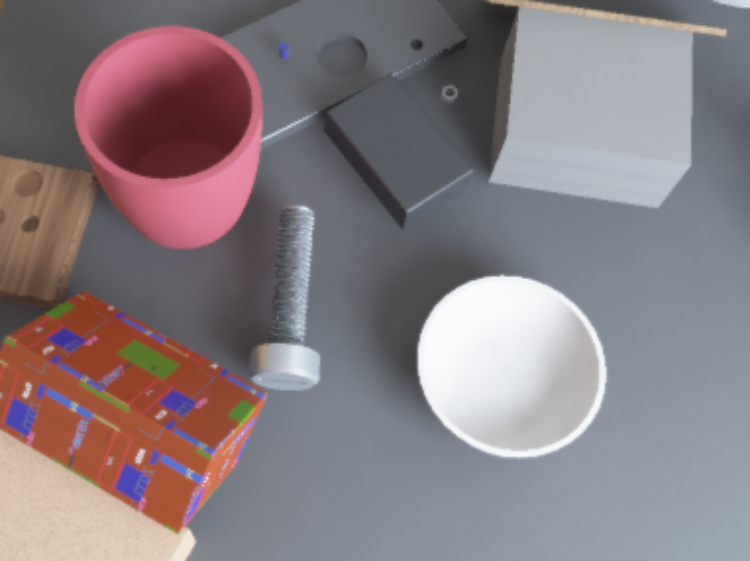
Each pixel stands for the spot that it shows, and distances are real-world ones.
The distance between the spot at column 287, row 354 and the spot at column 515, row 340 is 14 centimetres.
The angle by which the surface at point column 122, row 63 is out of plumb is 1°.
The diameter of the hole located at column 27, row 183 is 2 centimetres.
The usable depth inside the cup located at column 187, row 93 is 10 centimetres.
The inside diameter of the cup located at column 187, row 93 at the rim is 9 centimetres.
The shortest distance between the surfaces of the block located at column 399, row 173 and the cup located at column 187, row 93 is 5 centimetres.
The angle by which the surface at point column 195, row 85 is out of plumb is 5°.
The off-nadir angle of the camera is 22°.
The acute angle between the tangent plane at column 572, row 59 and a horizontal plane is 0°.
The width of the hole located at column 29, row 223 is 1 centimetre.
